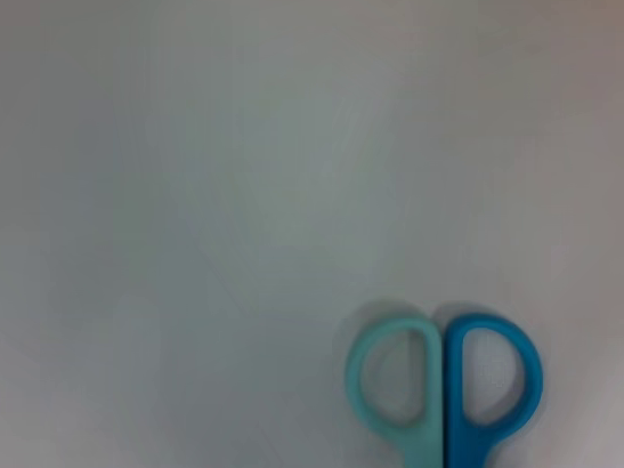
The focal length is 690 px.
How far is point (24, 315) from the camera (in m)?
0.200
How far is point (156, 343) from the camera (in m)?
0.198
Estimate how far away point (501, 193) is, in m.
0.193
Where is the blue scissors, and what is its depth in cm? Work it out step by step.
Position in the image: (445, 449)
Edge pixels: (353, 406), (536, 406)
Size in the image = 536 − 353 = 183 px
Real size ≈ 5.0 cm
Distance from the camera = focal length × real size / size in the image = 690 × 5.0 / 183 = 18.9 cm
